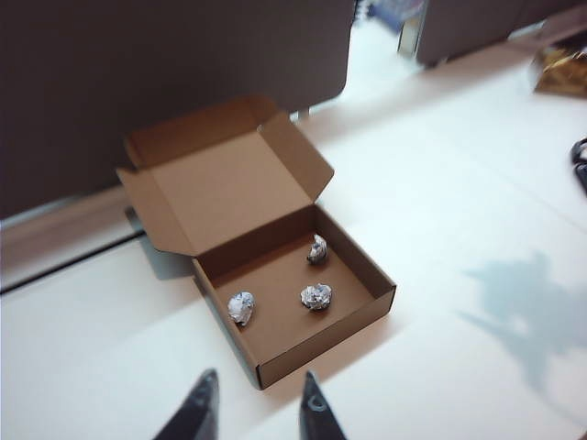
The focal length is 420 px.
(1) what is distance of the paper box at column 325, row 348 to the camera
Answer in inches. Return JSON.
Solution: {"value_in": 20.8}
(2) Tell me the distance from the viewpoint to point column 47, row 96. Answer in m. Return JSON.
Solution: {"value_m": 0.582}
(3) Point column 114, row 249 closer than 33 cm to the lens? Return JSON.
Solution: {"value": false}
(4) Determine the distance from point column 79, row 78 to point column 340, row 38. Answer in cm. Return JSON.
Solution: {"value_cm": 45.8}
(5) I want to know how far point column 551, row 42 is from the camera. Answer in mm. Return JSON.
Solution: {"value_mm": 1122}
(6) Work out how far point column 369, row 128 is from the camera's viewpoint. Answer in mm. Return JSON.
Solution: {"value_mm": 863}
